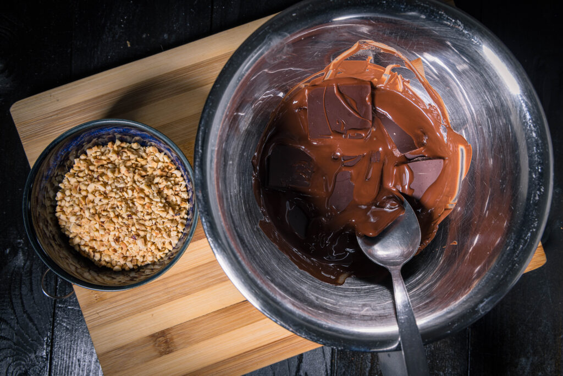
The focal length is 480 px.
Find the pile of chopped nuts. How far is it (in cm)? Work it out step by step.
Position in the image: (122, 205)
Endpoints: (57, 203), (189, 206)
Size in the image = √((189 − 57)² + (206 − 203)²) = 132 px
Actual size ≈ 9.9 cm
Distance from the camera = focal length × actual size ÷ size in the image = 480 × 9.9 ÷ 132 = 36.0 cm
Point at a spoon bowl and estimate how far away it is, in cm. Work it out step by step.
Position in the image: (394, 240)
Endpoints: (371, 260), (418, 221)
Size in the image = √((418 − 371)² + (260 − 221)²) = 61 px
Actual size ≈ 3.9 cm
Distance from the camera = focal length × actual size ÷ size in the image = 480 × 3.9 ÷ 61 = 30.7 cm
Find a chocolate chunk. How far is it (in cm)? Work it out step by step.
Position in the image: (338, 108)
Endpoints: (307, 119), (370, 97)
Size in the image = √((370 − 307)² + (119 − 97)²) = 67 px
Actual size ≈ 4.3 cm
Distance from the camera = focal length × actual size ÷ size in the image = 480 × 4.3 ÷ 67 = 30.8 cm
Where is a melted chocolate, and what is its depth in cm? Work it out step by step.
Position in the image: (355, 162)
Endpoints: (281, 249), (426, 81)
Size in the image = √((426 − 281)² + (249 − 81)²) = 222 px
Actual size ≈ 14.5 cm
Distance from the camera = focal length × actual size ÷ size in the image = 480 × 14.5 ÷ 222 = 31.4 cm
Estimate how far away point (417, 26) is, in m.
0.28
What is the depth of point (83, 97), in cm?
37.2
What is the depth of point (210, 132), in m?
0.26
